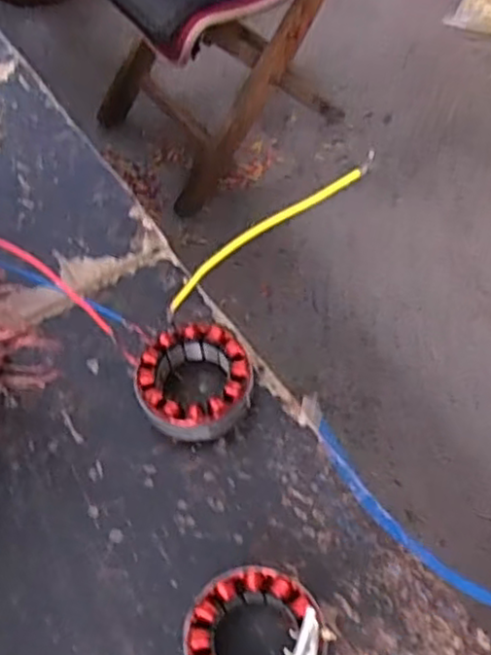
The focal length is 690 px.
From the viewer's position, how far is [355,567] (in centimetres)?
46.1

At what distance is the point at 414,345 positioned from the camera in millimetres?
1227

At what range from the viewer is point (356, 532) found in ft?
1.56

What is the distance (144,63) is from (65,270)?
0.94 m

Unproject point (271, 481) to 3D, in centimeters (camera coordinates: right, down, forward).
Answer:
(1.9, 11.6, 50.1)

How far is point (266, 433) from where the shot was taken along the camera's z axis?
1.715 ft

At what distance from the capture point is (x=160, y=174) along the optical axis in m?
1.47

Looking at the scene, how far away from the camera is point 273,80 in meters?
1.32

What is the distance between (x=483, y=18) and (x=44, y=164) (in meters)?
1.26

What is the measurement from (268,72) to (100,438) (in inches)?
36.76

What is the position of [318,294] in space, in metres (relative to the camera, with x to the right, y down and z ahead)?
(0.133, -0.048, 1.294)

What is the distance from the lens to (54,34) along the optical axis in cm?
179.5

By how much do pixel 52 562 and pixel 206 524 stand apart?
0.367 feet

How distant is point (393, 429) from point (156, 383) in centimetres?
69.8

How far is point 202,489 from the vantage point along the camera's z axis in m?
0.50

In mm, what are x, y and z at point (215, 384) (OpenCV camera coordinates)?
(-24, 50, 555)

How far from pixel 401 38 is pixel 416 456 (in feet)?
3.27

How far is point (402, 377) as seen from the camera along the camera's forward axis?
1.20 meters
